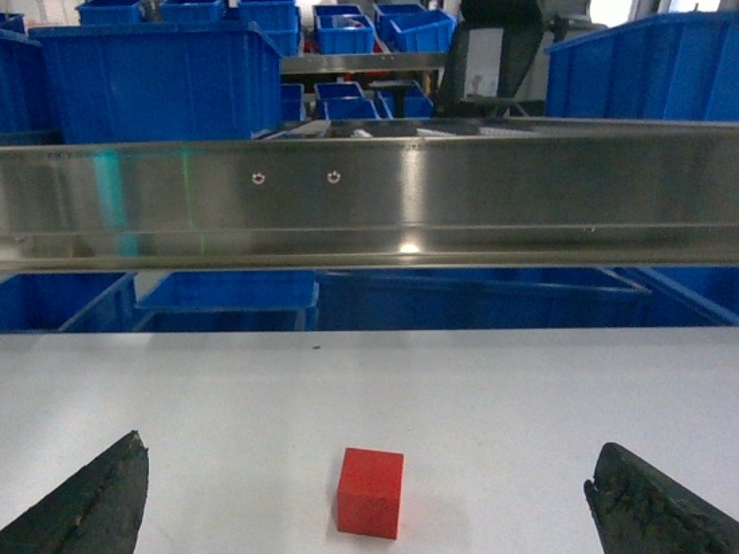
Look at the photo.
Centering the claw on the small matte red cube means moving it 1.6 cm right and 15.6 cm down.
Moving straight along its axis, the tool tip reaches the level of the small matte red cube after 14.1 cm.
